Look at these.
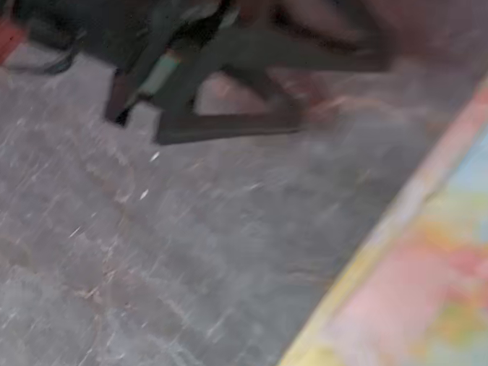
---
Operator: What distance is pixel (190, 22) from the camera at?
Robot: Approximately 7.3 inches
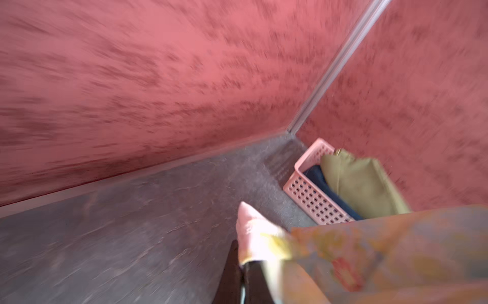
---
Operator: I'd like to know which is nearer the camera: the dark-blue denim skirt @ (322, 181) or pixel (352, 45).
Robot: The dark-blue denim skirt @ (322, 181)
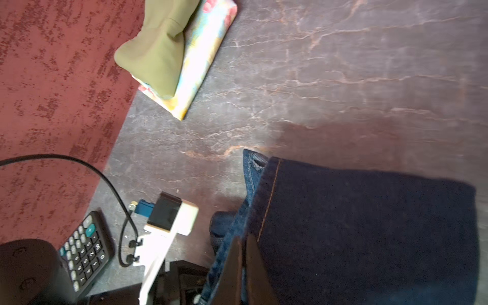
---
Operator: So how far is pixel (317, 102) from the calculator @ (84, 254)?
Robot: Approximately 19.6 inches
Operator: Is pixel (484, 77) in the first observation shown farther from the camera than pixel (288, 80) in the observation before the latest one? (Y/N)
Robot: N
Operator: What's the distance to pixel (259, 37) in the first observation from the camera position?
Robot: Approximately 7.4 inches
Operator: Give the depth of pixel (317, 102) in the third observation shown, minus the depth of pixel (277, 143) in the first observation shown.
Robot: -3.7 inches
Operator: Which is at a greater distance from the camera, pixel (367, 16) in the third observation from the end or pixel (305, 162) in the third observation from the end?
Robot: Pixel (305, 162) in the third observation from the end
